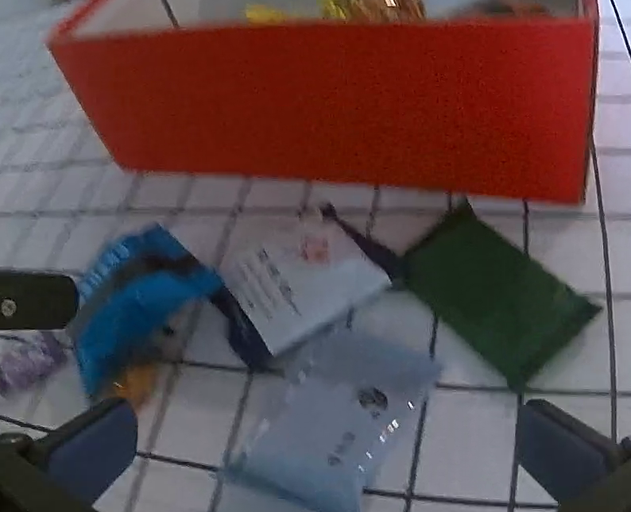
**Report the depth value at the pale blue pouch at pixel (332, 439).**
21.0 centimeters from the camera.

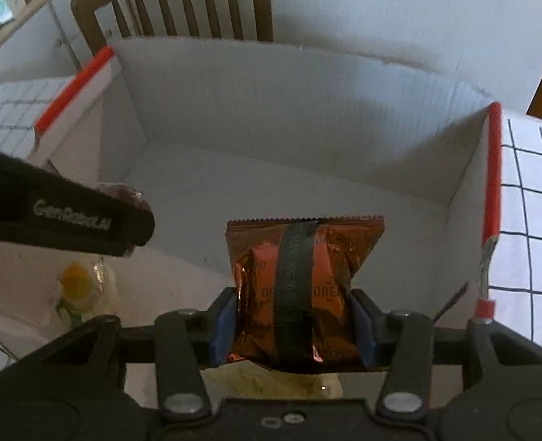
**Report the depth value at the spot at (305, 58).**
21.0 centimeters from the camera.

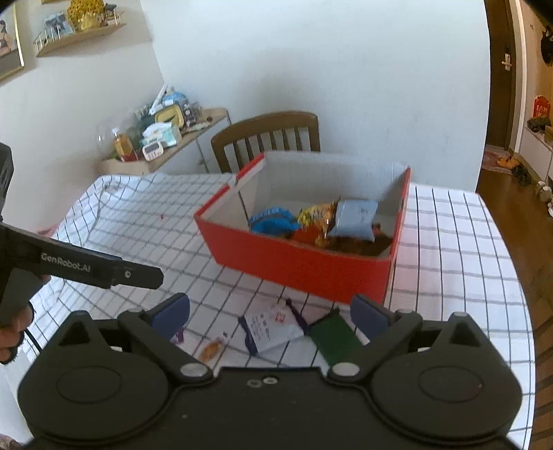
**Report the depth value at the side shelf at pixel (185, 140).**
99.6 centimeters from the camera.

